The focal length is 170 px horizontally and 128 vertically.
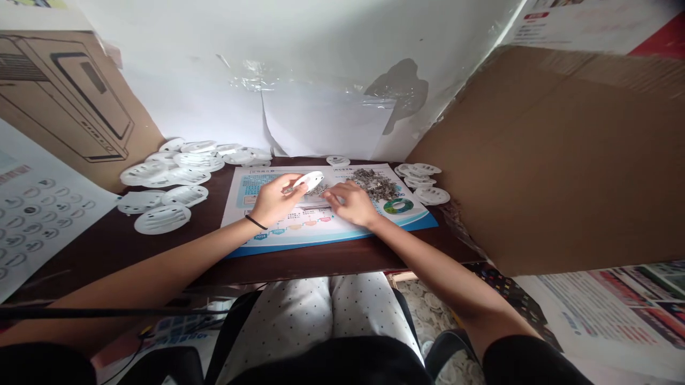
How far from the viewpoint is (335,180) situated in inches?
17.32

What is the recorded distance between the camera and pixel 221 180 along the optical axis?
0.386 m

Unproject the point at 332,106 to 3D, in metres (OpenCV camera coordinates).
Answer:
(-0.021, -0.259, 0.381)

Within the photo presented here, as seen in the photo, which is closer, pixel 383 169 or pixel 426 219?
pixel 426 219

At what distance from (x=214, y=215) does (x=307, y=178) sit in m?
0.194

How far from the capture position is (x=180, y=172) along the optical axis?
353 millimetres

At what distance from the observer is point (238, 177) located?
0.393 metres

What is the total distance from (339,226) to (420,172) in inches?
10.91

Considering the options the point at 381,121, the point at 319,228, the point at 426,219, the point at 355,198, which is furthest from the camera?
the point at 381,121

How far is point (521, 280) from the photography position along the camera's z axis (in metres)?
0.301

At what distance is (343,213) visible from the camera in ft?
0.955

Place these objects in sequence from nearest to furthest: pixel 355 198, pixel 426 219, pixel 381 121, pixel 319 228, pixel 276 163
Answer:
pixel 355 198 < pixel 319 228 < pixel 426 219 < pixel 381 121 < pixel 276 163

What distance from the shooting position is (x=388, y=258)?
0.306 meters

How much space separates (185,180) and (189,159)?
3.08 inches

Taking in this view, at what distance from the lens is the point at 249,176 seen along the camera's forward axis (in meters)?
0.401

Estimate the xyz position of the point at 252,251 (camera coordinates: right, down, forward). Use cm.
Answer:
(-13.8, 12.0, 26.5)

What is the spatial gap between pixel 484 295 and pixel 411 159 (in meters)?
0.451

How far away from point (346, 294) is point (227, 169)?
1.638 ft

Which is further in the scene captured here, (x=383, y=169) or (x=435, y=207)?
(x=383, y=169)

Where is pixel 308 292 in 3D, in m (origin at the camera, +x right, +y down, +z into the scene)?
(-0.076, 0.300, 0.391)

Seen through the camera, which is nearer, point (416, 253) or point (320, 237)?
point (416, 253)

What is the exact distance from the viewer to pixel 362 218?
0.290 metres

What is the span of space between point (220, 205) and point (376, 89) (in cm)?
44.8
